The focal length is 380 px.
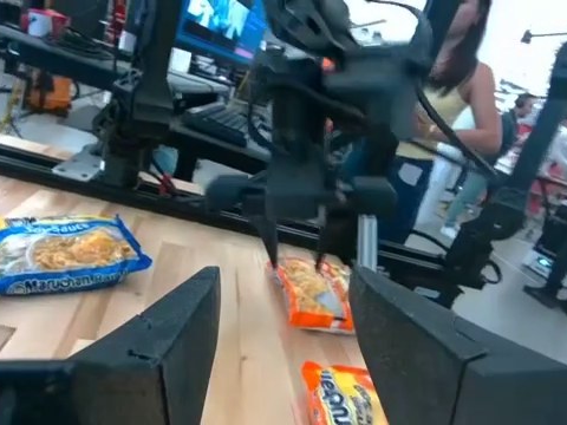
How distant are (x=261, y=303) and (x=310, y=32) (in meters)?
0.274

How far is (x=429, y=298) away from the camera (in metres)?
0.670

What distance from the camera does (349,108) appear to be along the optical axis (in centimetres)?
31.8

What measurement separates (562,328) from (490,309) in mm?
605

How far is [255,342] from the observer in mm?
355

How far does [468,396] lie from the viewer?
0.059 m

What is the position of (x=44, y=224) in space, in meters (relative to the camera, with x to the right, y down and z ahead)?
(-0.225, 0.012, 0.340)

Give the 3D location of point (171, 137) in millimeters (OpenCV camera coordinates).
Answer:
(-255, -171, 854)

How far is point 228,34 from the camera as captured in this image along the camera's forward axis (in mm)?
1258

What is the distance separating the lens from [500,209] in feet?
2.158

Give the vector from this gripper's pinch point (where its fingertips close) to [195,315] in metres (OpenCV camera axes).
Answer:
(-0.018, 0.001, -0.034)

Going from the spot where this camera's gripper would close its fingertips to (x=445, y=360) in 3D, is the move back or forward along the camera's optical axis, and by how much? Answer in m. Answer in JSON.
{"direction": "back", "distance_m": 0.045}

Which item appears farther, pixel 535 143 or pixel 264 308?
pixel 535 143

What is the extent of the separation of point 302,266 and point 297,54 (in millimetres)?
241

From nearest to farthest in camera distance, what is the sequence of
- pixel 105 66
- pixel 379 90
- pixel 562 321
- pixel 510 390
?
pixel 510 390, pixel 379 90, pixel 105 66, pixel 562 321

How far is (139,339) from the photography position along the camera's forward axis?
0.062 m

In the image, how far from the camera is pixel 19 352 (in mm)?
252

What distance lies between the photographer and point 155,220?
0.522m

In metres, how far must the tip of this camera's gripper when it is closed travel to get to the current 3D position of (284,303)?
0.338

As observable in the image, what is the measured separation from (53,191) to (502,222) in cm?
69.5

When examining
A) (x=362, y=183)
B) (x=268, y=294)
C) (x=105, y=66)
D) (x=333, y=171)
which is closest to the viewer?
(x=333, y=171)

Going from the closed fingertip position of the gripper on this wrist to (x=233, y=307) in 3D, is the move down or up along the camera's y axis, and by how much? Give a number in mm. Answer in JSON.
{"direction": "down", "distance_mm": 79}

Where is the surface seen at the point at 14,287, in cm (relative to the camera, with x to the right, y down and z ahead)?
(-21.9, 6.1, 29.1)

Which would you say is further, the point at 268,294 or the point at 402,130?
the point at 268,294

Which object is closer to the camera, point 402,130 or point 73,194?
point 402,130

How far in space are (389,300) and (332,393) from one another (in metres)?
0.226

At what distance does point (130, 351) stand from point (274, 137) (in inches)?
12.28
